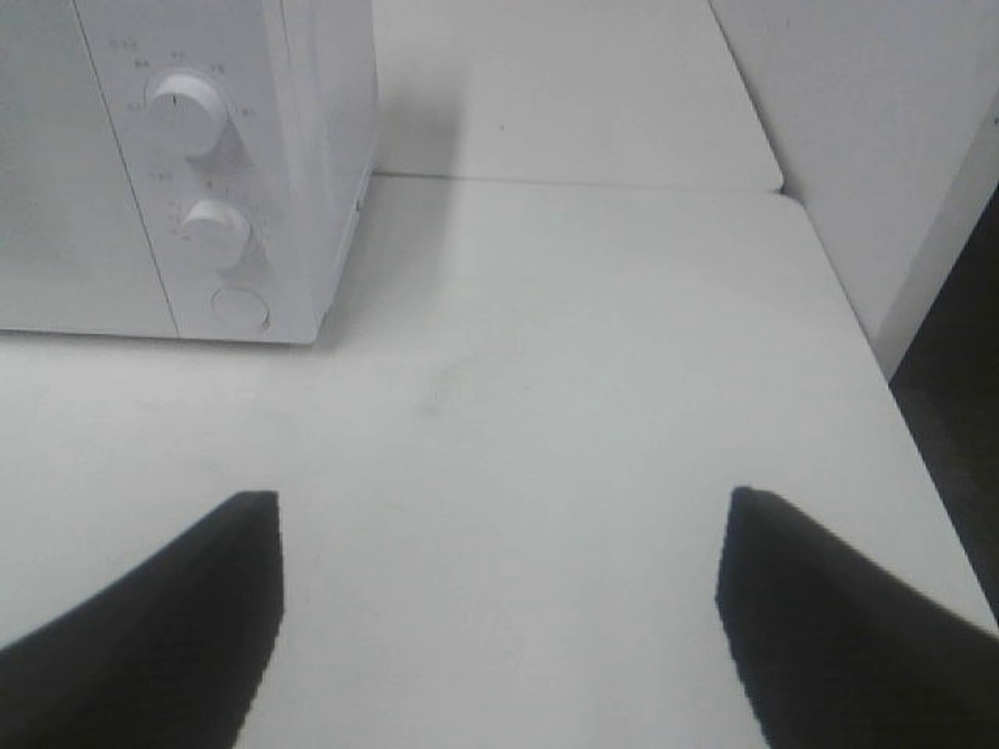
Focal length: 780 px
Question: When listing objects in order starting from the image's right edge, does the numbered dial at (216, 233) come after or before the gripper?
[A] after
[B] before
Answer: A

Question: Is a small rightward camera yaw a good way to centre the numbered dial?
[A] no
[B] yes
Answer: A

